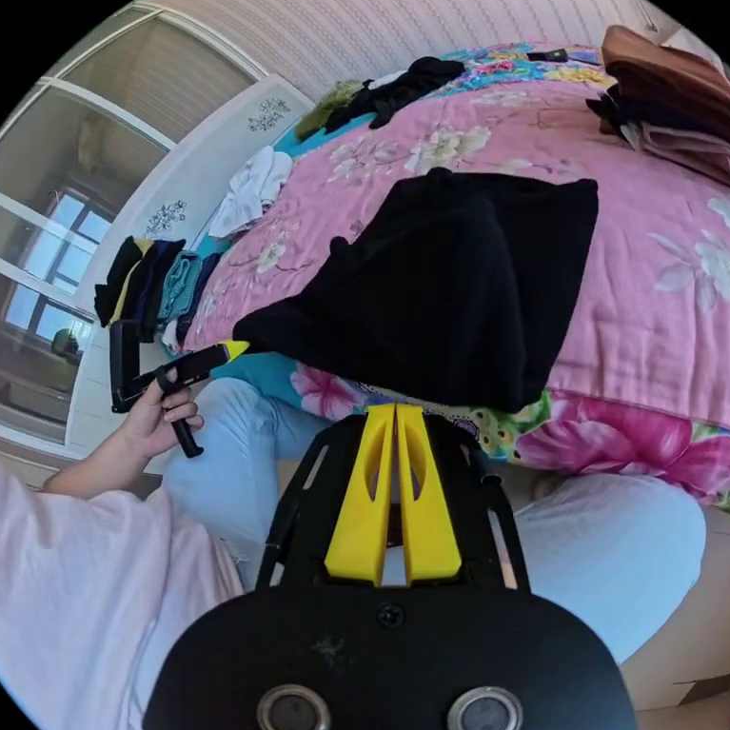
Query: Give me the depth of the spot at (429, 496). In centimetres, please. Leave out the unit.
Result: 6.9
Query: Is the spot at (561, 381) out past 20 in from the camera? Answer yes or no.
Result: no
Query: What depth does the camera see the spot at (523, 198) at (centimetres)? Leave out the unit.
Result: 24.5
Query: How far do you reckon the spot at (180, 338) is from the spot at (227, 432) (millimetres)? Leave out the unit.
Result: 594
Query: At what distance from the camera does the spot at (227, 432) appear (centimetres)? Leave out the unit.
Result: 43.4
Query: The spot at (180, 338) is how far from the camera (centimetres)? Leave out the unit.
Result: 81.7
